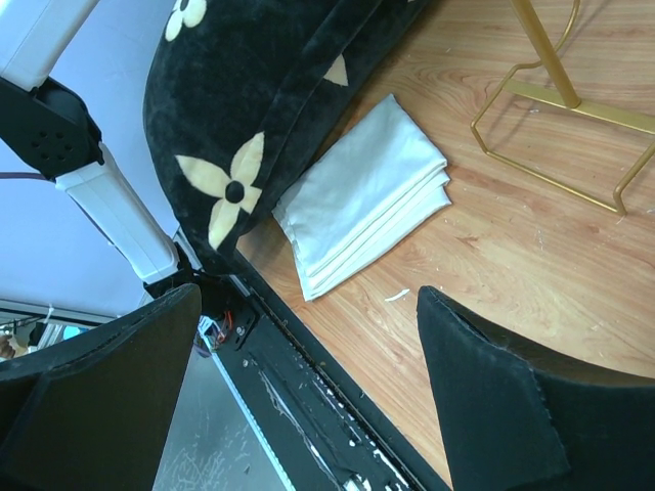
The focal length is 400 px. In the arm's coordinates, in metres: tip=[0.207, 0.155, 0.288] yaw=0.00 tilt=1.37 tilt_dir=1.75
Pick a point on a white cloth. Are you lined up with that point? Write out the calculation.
White cloth: pixel (372, 189)
Where the gripper would land if lowered vertically: (531, 369)
Gap right in the picture ≈ -0.141 m
Gap up in the picture ≈ 0.233 m
Picture right, in the arm's axes = (cos(yaw), sin(yaw)) = (cos(0.00), sin(0.00)) = (1.000, 0.000)
Picture up, in the arm's axes = (-sin(yaw), cos(yaw)) = (0.000, 1.000)
Move = gap right × picture right + gap up × picture up = -0.141 × (1.000, 0.000) + 0.233 × (0.000, 1.000) = (-0.141, 0.233) m
New position = tip + move = (0.207, 0.155) + (-0.141, 0.233) = (0.066, 0.388) m
Length of the move = √((-0.141)² + 0.233²) = 0.272 m
Lined up (within 0.02 m)? 0.272 ≥ 0.02, so no
